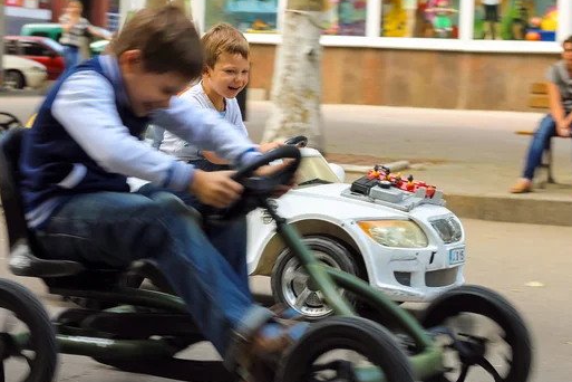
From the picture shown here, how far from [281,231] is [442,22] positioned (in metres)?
18.4

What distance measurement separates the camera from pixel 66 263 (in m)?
3.90

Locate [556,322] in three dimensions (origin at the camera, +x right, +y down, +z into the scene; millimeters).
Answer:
(1379, 667, 6171)

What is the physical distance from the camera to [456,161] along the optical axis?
12824 millimetres

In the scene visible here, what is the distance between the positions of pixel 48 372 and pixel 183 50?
1.11 m

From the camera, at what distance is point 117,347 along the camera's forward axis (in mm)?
3990

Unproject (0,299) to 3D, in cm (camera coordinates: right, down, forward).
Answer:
(-92, 35, 391)

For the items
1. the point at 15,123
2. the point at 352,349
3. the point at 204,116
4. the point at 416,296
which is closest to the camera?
the point at 352,349

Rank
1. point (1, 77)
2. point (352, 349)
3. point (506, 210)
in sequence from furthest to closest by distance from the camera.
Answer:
1. point (1, 77)
2. point (506, 210)
3. point (352, 349)

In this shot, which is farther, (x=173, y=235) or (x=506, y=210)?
(x=506, y=210)

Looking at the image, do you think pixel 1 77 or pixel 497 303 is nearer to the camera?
pixel 497 303

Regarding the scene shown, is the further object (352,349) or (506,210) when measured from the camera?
(506,210)

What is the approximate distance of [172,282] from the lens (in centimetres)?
372

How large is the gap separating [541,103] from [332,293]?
30.1 ft

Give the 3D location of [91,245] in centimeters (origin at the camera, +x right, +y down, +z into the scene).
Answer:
(-62, 17, 384)

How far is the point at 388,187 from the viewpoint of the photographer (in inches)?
232

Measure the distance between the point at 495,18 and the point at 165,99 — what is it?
18.3 metres

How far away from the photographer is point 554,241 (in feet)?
29.6

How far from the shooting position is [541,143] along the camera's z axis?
1058 centimetres

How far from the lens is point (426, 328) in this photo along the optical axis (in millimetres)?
4229

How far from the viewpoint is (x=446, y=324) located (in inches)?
166

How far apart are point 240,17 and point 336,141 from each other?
9288 millimetres

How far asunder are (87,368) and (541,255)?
175 inches
